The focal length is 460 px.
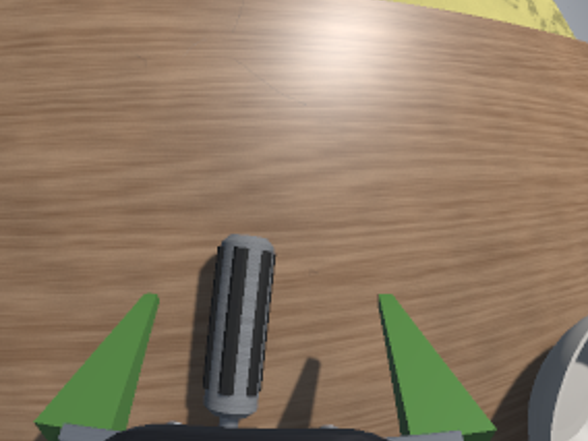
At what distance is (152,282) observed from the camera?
17.4 cm

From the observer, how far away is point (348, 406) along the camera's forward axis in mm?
190

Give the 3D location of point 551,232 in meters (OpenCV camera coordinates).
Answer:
(0.147, 0.009, 0.234)

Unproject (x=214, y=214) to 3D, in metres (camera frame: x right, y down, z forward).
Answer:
(-0.032, -0.002, 0.184)

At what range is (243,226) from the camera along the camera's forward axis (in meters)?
0.187

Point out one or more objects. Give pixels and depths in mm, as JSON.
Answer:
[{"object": "screwdriver", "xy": [239, 328], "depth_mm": 160}]

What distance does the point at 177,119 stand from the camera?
7.25 inches

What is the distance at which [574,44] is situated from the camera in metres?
0.264

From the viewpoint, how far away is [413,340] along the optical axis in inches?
5.51

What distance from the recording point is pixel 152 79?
183mm

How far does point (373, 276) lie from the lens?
0.200 meters
